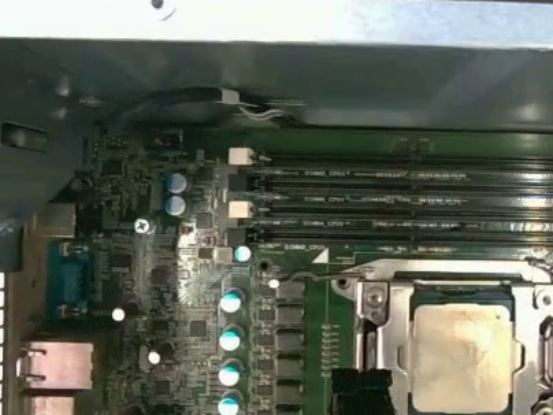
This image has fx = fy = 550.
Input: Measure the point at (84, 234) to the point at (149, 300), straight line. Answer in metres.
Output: That's roughly 0.038 m.
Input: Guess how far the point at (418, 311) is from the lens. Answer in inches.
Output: Maybe 8.4 in.
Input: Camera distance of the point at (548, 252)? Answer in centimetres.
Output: That's 21.5 cm.
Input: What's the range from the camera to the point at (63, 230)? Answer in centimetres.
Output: Close to 20.4 cm.
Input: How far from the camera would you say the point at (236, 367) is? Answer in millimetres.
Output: Looks like 219 mm.
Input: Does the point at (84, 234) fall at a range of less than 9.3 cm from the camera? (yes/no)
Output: no
